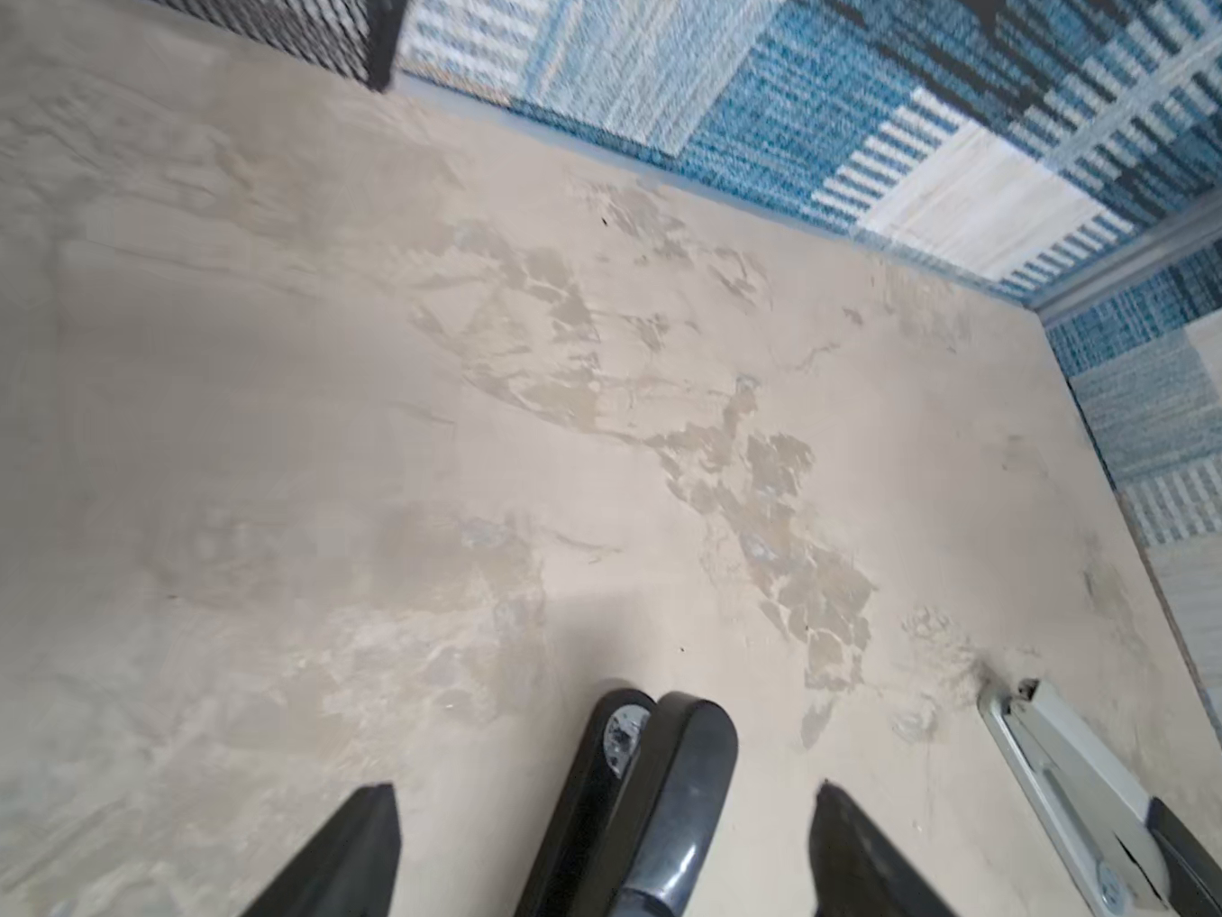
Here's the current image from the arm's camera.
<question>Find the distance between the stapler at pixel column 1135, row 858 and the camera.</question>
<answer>364mm.</answer>
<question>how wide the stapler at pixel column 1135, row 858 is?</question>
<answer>65mm.</answer>
